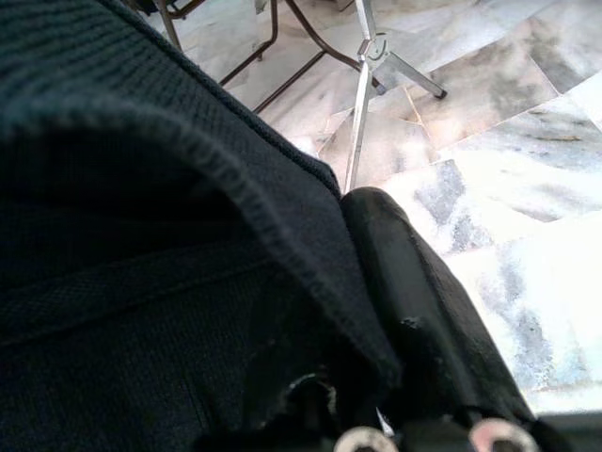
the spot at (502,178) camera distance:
84.4 cm
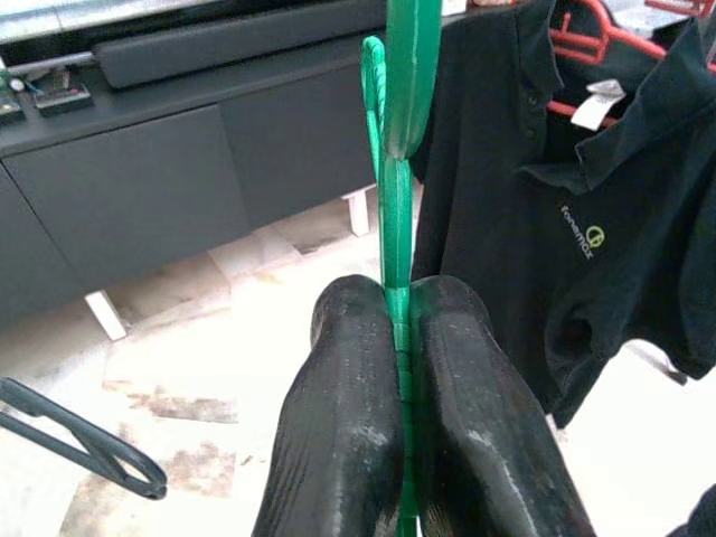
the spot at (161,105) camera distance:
83.4 cm
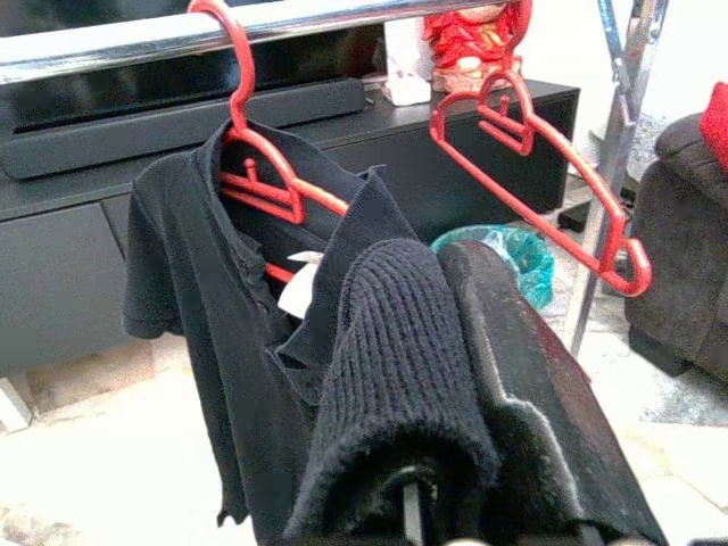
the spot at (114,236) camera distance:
85.6 cm
